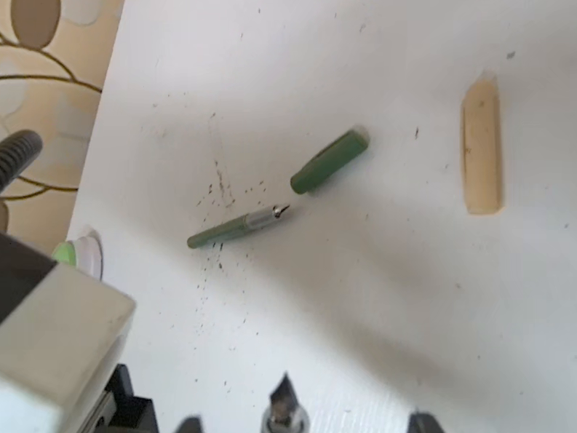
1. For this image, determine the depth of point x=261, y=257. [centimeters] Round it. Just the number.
34
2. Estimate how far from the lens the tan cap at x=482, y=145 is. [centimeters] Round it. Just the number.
22
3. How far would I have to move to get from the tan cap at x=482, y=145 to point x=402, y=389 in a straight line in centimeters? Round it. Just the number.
12
